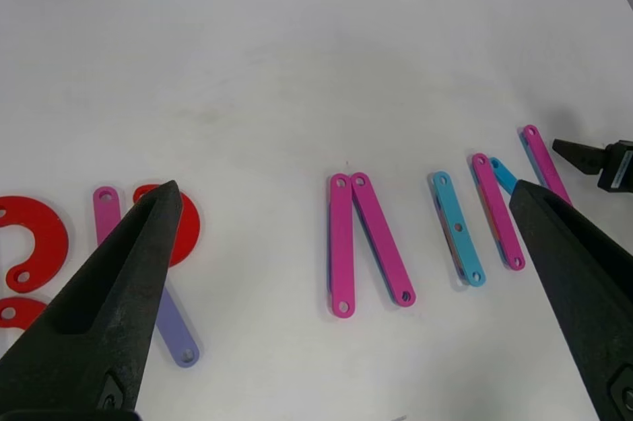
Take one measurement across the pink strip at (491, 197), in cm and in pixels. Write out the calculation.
Actual size ≈ 12.8 cm
Endpoints: (476, 154), (518, 270)
Size in pixels = sqrt((518 - 476)^2 + (270 - 154)^2) = 123 px
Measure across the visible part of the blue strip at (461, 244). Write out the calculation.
Actual size ≈ 11.6 cm
Endpoints: (436, 173), (476, 286)
Size in pixels = sqrt((476 - 436)^2 + (286 - 173)^2) = 120 px
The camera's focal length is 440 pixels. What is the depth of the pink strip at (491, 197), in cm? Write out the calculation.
Distance from the camera = focal length * actual size / size in pixels = 440 * 12.8 / 123 = 45.8 cm
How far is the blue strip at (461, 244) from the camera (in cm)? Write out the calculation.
Distance from the camera = focal length * actual size / size in pixels = 440 * 11.6 / 120 = 42.5 cm
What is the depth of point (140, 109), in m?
0.371
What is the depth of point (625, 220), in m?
0.516
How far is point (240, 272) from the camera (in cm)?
35.1
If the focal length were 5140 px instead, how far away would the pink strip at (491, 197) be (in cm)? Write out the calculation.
Distance from the camera = focal length * actual size / size in pixels = 5140 * 12.8 / 123 = 534.9 cm
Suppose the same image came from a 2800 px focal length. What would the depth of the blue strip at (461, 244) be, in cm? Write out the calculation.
Distance from the camera = focal length * actual size / size in pixels = 2800 * 11.6 / 120 = 270.7 cm
